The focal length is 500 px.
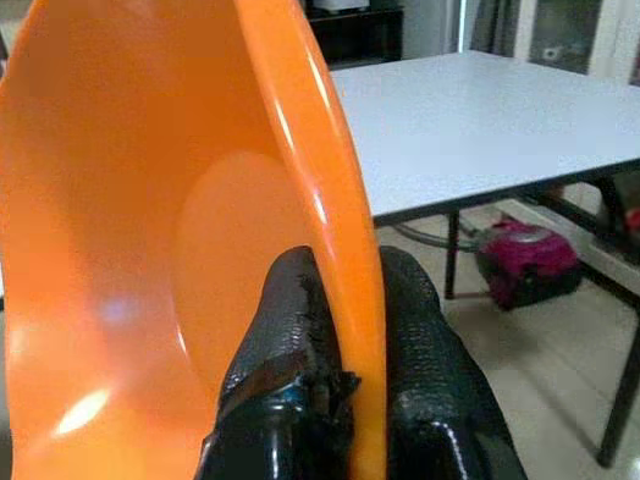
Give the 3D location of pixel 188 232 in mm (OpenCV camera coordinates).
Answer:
(-43, -2, 161)

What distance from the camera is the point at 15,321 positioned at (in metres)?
0.183

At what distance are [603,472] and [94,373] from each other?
1.024 meters

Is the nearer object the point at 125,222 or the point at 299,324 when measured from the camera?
the point at 299,324

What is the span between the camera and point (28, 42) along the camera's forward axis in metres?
0.150

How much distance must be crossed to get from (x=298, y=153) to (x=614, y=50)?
133.6 centimetres

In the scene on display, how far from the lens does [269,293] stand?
0.072 meters

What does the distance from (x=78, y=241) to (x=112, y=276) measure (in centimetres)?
1.9

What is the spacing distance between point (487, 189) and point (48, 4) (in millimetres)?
452

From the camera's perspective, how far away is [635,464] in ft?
3.058

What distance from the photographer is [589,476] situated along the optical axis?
919mm

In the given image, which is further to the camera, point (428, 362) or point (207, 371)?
point (207, 371)

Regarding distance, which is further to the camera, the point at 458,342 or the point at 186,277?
the point at 186,277

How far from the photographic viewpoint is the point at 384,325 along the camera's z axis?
0.062m

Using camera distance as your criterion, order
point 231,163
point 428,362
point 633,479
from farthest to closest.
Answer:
point 633,479
point 231,163
point 428,362

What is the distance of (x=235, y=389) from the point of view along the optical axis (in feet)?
0.198

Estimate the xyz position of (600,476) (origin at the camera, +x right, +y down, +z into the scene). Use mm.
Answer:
(502, 424, 917)

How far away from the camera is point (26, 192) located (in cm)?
17.9

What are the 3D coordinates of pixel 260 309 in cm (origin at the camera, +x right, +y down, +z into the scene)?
(-0.8, 1.0, 7.0)

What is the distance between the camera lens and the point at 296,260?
0.246 ft

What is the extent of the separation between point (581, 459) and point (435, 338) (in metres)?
1.072

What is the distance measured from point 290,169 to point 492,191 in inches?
19.18

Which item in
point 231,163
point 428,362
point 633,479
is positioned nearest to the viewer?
point 428,362
